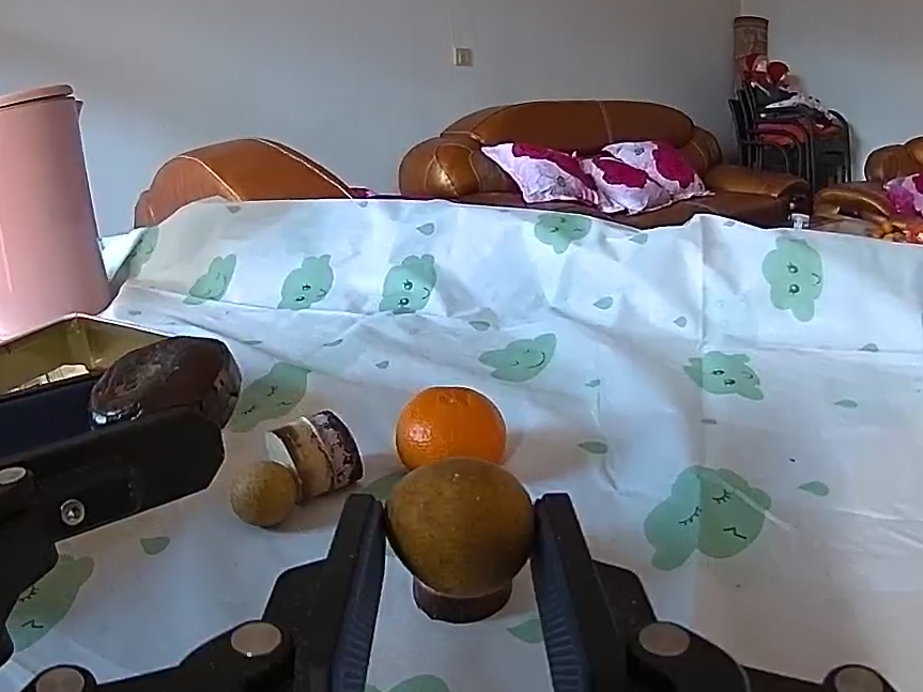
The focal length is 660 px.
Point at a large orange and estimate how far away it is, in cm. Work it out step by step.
Location: (446, 420)
Endpoints: (395, 431), (504, 421)
Size in the image = sqrt((504 - 395)**2 + (431 - 421)**2) = 109 px
Physical size ~ 4.5 cm
Distance from the camera = focal length * physical size / size in the image = 660 * 4.5 / 109 = 27.2 cm
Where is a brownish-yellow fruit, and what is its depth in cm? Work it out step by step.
Location: (458, 512)
Endpoints: (389, 527), (533, 527)
Size in the image = 533 - 389 = 144 px
Physical size ~ 2.5 cm
Distance from the camera = focal length * physical size / size in the image = 660 * 2.5 / 144 = 11.5 cm
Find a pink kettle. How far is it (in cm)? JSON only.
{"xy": [25, 203], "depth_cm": 46.8}
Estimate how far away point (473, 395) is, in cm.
27.9
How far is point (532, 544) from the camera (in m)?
0.112
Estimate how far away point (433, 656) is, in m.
0.185
